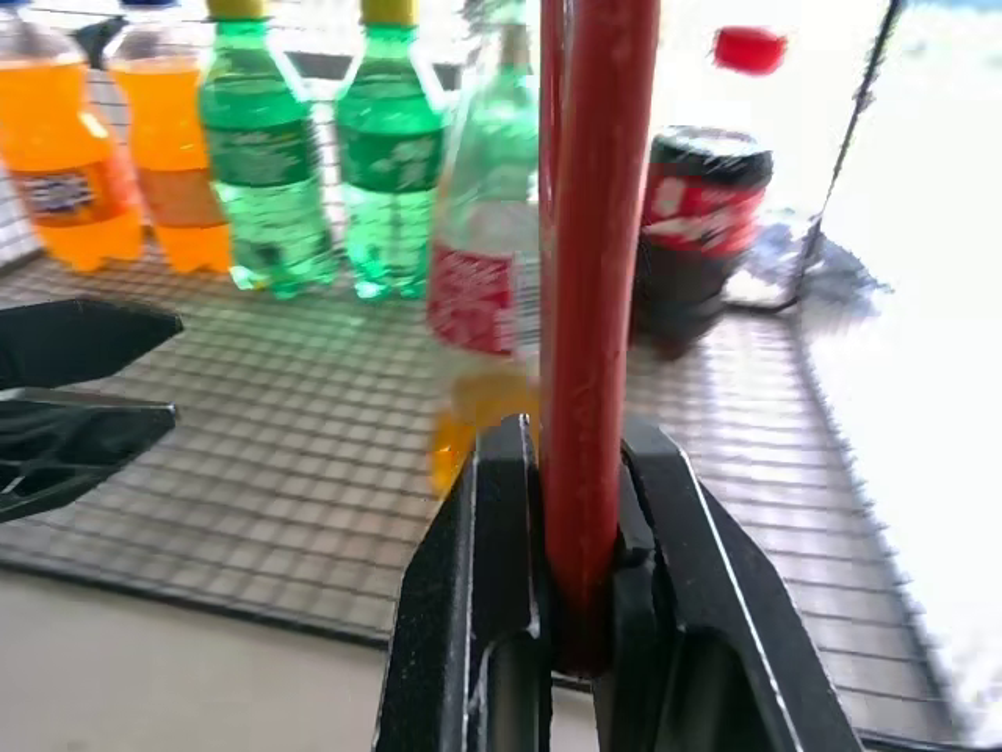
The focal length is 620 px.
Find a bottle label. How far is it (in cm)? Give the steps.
Location: (381, 163)
Edge pixels: (387, 191), (389, 135)
Apparent size = sqrt((389 - 387)^2 + (191 - 135)^2) = 56 px
Actual size: about 2.9 cm
Distance from the camera = focal length * actual size / apparent size = 620 * 2.9 / 56 = 32.1 cm
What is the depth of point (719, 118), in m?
0.28
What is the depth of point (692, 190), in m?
0.28
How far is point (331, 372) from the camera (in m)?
0.32
